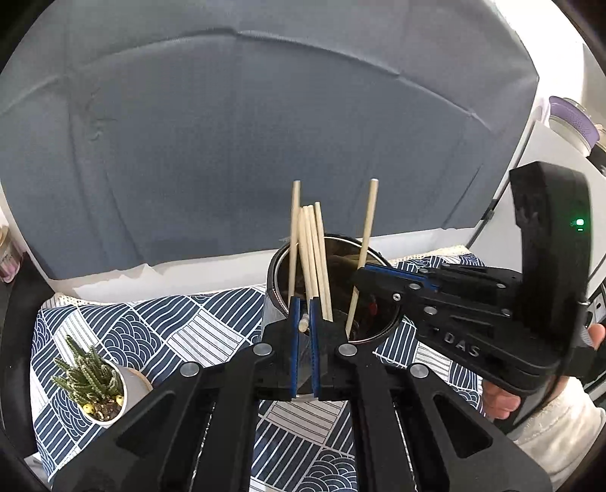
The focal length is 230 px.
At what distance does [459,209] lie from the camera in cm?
53.5

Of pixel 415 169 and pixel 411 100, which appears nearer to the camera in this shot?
pixel 411 100

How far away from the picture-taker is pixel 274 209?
1.090 ft

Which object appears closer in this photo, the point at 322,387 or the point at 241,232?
the point at 322,387

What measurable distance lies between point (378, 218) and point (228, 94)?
344 mm

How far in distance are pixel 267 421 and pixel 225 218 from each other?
0.27 metres

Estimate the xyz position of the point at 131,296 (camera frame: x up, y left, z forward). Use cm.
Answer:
(-8.9, 30.4, 32.9)

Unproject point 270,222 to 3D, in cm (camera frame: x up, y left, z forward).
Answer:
(3.6, 4.7, 34.7)

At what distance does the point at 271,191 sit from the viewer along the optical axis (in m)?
0.31

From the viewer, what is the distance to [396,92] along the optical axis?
0.25 meters

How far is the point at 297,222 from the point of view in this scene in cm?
18.8

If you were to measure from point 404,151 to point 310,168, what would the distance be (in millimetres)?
167

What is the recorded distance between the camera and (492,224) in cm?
64.9

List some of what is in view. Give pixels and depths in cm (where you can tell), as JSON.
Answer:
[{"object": "blue-and-white patterned cloth", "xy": [166, 326], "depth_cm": 25.7}, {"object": "small potted cactus", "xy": [91, 379]}, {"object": "round metal cup", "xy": [333, 291]}]

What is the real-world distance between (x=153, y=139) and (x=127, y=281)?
251 mm

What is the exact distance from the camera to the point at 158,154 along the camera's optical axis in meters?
0.21

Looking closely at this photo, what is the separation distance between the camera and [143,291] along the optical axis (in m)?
0.34

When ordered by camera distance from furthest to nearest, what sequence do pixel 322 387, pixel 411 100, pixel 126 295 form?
pixel 126 295
pixel 411 100
pixel 322 387
